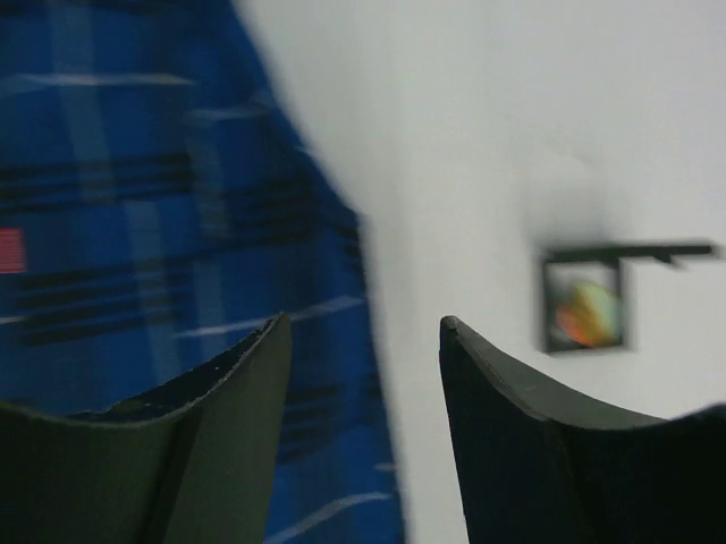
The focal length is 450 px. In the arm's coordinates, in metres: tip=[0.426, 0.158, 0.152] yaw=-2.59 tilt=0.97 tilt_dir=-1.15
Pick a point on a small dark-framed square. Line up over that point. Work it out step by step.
Small dark-framed square: pixel (584, 309)
Spot straight below the gripper: (332, 315)
Offset right in the image ≈ 0.186 m
Offset up in the image ≈ 0.002 m
Image right, in the arm's axes = (cos(yaw), sin(yaw)) = (cos(-2.59), sin(-2.59)) = (-0.852, -0.524)
Image up, in the arm's axes = (-sin(yaw), cos(yaw)) = (0.524, -0.852)
Move = offset right × image right + offset up × image up = 0.186 × (-0.852, -0.524) + 0.002 × (0.524, -0.852) = (-0.157, -0.099) m
Target = tip + move = (0.426, 0.158) + (-0.157, -0.099) = (0.269, 0.059) m
Distance to move = √((-0.157)² + (-0.099)²) = 0.186 m
Lined up before the move (within 0.02 m)? 0.186 ≥ 0.02, so no
